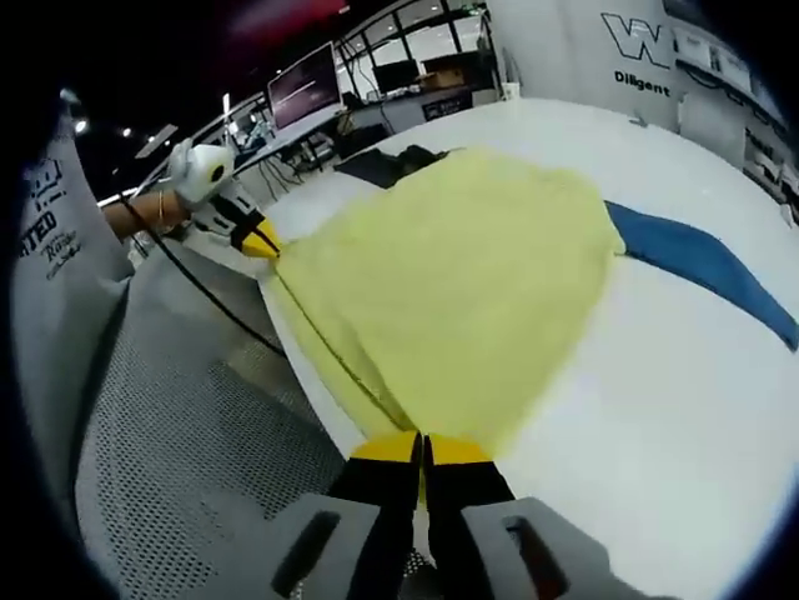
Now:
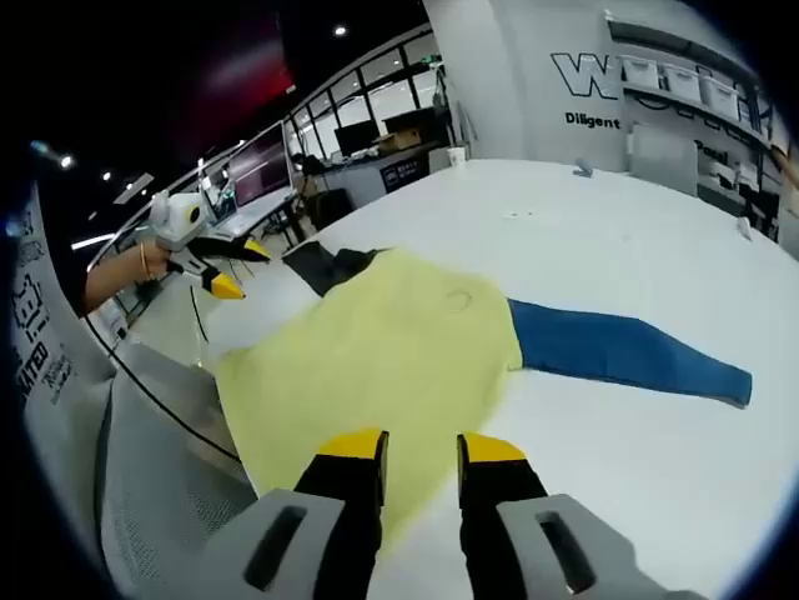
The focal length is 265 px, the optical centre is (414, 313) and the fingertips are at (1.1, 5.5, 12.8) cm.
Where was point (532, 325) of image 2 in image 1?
[628, 221]
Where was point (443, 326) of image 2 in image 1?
[539, 208]
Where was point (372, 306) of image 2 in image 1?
[451, 191]
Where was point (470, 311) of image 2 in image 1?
[564, 197]
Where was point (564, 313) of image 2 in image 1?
[653, 219]
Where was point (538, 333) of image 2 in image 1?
[635, 228]
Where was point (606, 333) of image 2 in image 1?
[692, 242]
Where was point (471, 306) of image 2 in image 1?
[565, 193]
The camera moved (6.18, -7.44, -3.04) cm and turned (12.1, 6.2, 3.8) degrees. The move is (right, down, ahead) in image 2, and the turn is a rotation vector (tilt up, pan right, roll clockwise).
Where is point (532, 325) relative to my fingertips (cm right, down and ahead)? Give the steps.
Same point in image 1: (628, 221)
Lens distortion: too large to triangulate
Depth by eye ≈ 25.7 cm
Right of the camera ≈ 12.4 cm
Down from the camera ≈ 1.2 cm
Offset = (right, down, depth) − fingertips = (12.4, 1.2, 25.7) − (1.1, 5.5, 12.8) = (11.3, -4.3, 12.9) cm
Would closing now pinch that exact spot? no
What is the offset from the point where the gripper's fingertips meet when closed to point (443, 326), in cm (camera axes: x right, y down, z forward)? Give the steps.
Same point in image 1: (539, 208)
Lens distortion: too large to triangulate
Depth by eye ≈ 29.1 cm
Right of the camera = (x − centre x) × depth ÷ focal length = (443 − 414) × 29.1 ÷ 265 = 3.2 cm
Down from the camera = (y − centre y) × depth ÷ focal length = (326 − 313) × 29.1 ÷ 265 = 1.4 cm
Offset = (right, down, depth) − fingertips = (3.2, 1.4, 29.1) − (1.1, 5.5, 12.8) = (2.1, -4.1, 16.3) cm
Would closing now pinch that exact spot? no
